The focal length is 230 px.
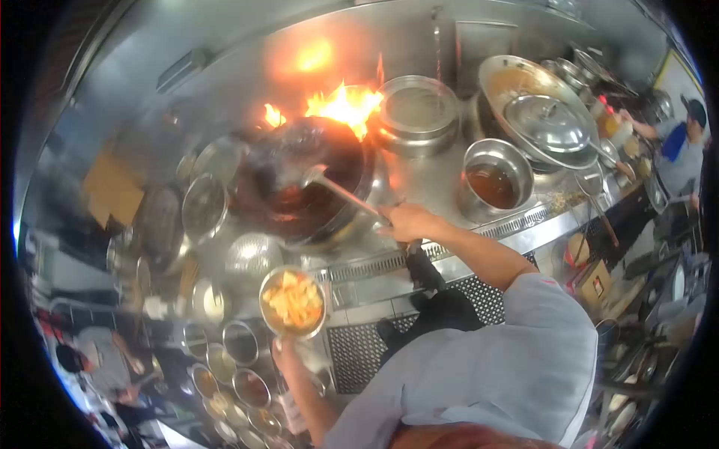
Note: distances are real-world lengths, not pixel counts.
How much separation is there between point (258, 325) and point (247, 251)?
0.276 metres

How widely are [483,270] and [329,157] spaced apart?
1.956ft

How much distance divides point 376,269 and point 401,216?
0.373 metres

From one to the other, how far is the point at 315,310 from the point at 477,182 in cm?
66.3

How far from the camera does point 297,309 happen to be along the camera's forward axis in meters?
0.473

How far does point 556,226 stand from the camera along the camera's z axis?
2.080 ft

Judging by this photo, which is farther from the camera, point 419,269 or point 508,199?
point 508,199

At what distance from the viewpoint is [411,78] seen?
2.658ft

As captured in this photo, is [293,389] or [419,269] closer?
[293,389]

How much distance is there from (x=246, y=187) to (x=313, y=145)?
28.3 cm

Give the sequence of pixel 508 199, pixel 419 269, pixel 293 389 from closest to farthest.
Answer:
pixel 293 389, pixel 419 269, pixel 508 199

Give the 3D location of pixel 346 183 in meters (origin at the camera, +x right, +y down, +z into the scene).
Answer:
(-0.072, -0.065, 0.778)

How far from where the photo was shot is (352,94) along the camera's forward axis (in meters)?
0.672

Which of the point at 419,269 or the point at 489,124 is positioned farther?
the point at 489,124

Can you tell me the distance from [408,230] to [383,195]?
1.235 feet

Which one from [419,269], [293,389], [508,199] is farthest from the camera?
[508,199]

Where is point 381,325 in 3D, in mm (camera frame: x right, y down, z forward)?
(110, 936, 1573)

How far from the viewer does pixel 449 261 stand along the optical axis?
68.2 cm

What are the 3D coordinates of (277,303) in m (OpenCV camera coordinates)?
(-0.211, 0.238, 0.475)

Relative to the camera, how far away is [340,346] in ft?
4.033

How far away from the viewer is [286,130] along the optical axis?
0.790 m

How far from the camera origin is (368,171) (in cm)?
74.3

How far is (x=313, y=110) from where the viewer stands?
766mm
